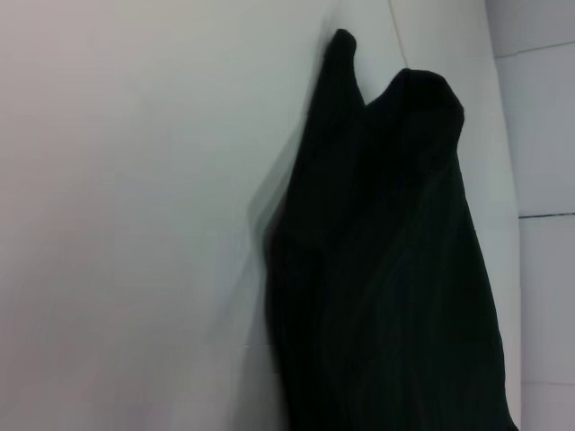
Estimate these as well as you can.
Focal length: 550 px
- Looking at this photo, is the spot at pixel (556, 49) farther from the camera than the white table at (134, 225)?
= yes
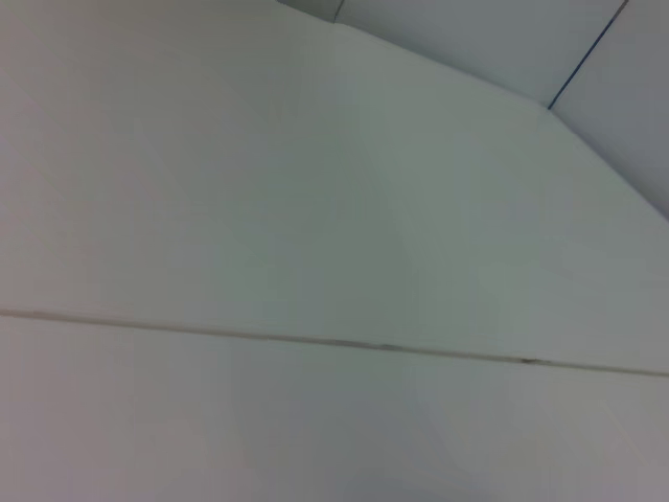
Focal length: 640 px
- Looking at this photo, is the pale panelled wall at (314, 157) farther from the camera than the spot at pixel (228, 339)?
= yes
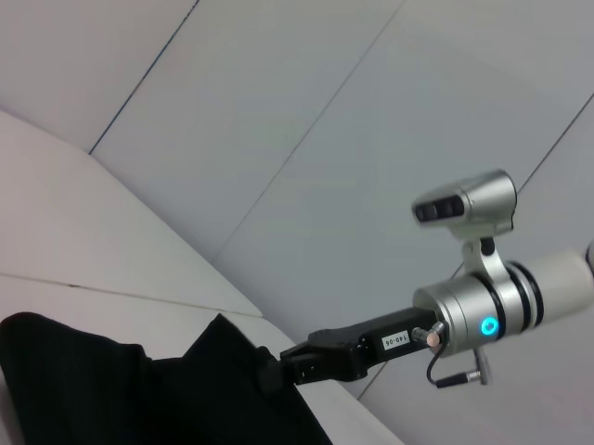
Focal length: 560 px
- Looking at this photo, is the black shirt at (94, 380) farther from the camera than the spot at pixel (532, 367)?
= no
